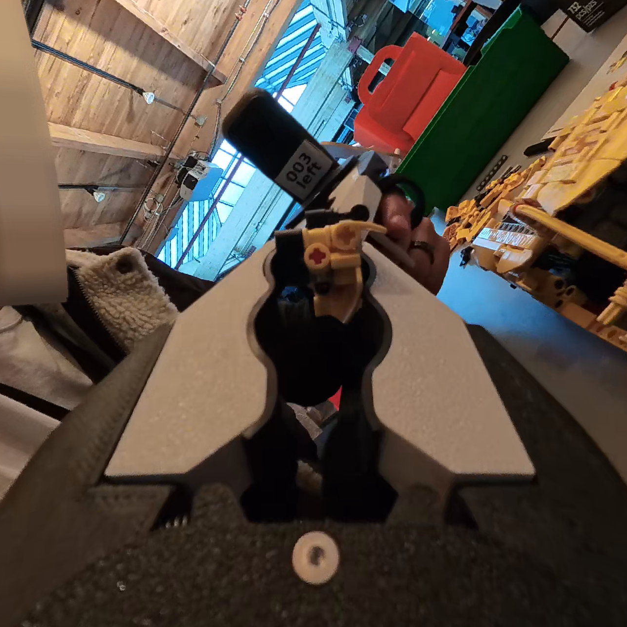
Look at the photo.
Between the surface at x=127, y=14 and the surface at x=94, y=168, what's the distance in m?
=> Best guess: 1.60 metres.
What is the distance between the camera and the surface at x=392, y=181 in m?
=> About 0.23 metres.
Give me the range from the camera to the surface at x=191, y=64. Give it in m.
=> The camera is 4.61 metres from the surface at x=191, y=64.
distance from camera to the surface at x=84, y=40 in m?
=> Depth: 3.25 metres.
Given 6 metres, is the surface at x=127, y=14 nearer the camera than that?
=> Yes
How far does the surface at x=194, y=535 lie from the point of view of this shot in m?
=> Around 0.05 metres.
